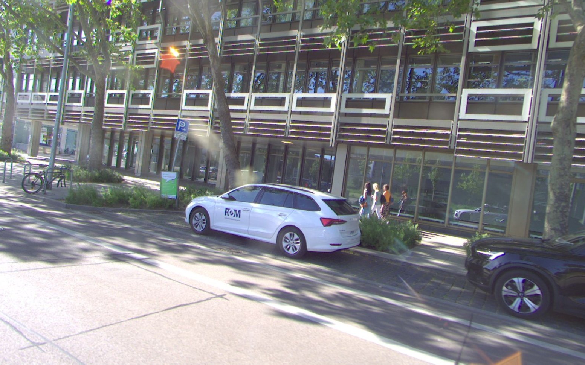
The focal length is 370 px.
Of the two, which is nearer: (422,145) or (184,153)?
(422,145)

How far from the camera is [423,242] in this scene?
12.1 m

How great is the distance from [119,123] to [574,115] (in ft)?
79.9

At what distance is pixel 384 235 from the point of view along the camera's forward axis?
9.71m

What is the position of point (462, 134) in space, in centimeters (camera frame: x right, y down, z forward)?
(641, -176, 1416)

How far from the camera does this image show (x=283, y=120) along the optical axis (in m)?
18.2

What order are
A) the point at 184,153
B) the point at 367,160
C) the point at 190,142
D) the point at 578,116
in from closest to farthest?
1. the point at 578,116
2. the point at 367,160
3. the point at 184,153
4. the point at 190,142

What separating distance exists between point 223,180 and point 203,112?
4214 millimetres

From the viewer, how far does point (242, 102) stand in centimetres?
2087

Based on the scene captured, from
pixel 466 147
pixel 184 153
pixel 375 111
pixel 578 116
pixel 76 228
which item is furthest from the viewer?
pixel 184 153

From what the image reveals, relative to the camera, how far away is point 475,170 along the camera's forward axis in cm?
1506

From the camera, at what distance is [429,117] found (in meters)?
15.9

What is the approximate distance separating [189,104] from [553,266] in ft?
68.7

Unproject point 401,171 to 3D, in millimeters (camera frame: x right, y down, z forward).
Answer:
(7260, -746, 24869)

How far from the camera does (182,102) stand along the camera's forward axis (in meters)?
21.8

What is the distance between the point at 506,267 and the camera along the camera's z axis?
585 centimetres

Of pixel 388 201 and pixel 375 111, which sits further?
pixel 375 111

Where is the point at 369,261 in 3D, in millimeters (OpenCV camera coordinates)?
(1777, 1759, 8573)

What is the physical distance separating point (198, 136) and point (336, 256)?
18465 mm

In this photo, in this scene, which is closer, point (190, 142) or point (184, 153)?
point (184, 153)

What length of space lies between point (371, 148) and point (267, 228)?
10.9 m

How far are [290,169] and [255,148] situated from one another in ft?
11.8

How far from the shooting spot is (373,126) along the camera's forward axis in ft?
55.9
